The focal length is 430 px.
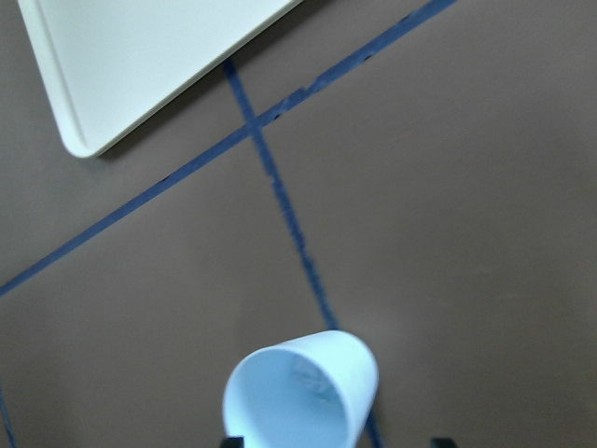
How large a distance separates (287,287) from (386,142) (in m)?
0.127

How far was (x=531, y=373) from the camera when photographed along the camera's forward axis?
0.256m

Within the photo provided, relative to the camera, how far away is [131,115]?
37.8 cm

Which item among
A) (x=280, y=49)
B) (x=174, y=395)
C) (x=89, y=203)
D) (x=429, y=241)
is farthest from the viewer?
(x=89, y=203)

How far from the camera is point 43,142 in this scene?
1.407 ft

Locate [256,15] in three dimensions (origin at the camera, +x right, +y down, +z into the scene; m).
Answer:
(-0.033, -0.158, 0.328)

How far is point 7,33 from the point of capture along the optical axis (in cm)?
45.1

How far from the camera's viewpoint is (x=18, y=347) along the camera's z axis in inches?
17.56

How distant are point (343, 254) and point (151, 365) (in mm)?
202

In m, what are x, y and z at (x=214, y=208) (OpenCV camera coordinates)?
(-0.069, -0.011, 0.347)

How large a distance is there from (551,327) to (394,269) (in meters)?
0.097

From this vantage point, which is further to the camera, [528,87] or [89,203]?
[89,203]

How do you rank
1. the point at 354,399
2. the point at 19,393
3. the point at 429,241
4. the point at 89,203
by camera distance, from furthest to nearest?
the point at 19,393 → the point at 89,203 → the point at 429,241 → the point at 354,399

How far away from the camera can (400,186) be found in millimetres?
287

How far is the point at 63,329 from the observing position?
1.373 ft

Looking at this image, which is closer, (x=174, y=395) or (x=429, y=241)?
(x=429, y=241)

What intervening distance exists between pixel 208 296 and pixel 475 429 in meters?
0.212

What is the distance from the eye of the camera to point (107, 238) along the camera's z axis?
15.53 inches

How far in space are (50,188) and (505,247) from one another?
407 millimetres

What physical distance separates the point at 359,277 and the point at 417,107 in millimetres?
120

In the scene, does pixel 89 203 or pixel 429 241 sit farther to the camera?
pixel 89 203

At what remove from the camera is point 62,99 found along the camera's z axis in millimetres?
414

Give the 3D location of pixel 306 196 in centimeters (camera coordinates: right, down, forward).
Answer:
(0.5, -1.9, 31.5)
